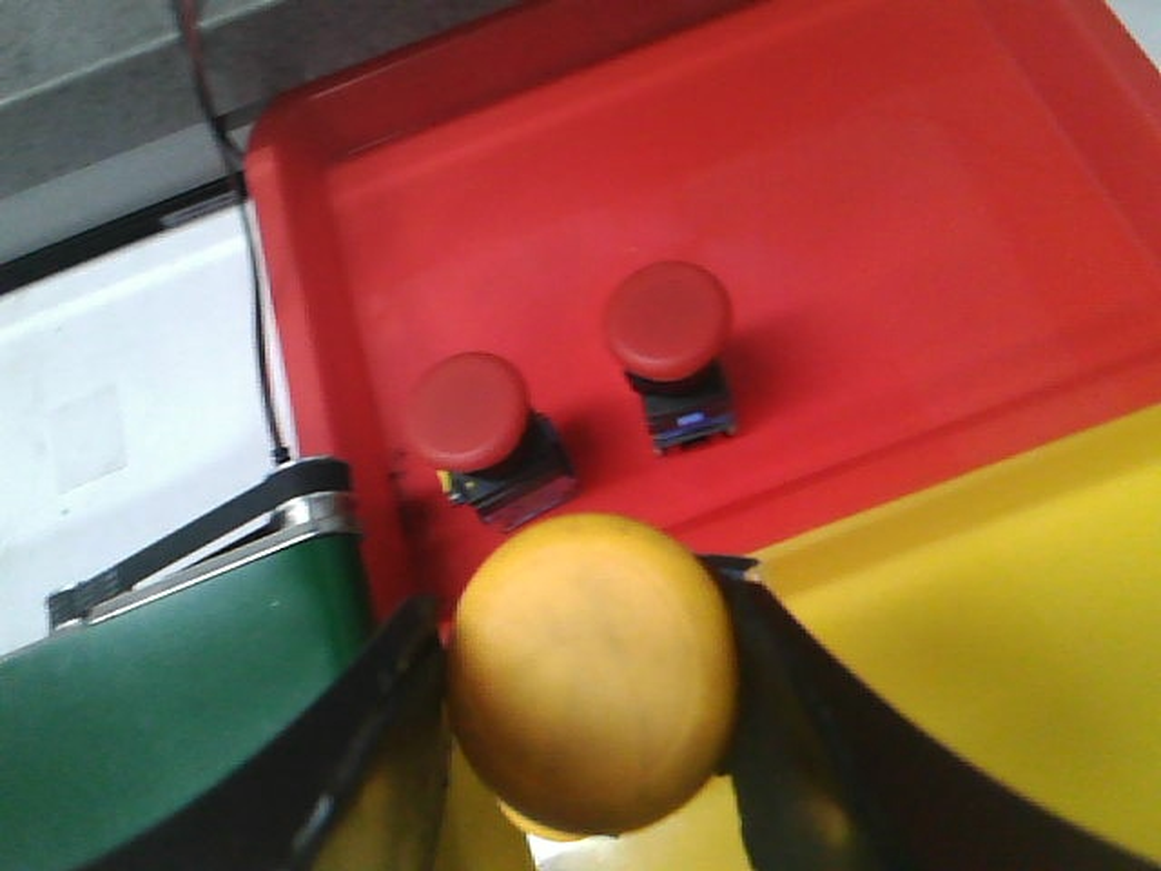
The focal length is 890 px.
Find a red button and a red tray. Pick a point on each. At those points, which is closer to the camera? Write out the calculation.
Red button: pixel (666, 316), depth ≈ 26.6 cm
Red tray: pixel (913, 182), depth ≈ 35.3 cm
Depths: 26.6 < 35.3
Answer: red button
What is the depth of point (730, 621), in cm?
10.3
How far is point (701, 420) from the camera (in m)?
0.300
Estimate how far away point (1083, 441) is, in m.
0.287
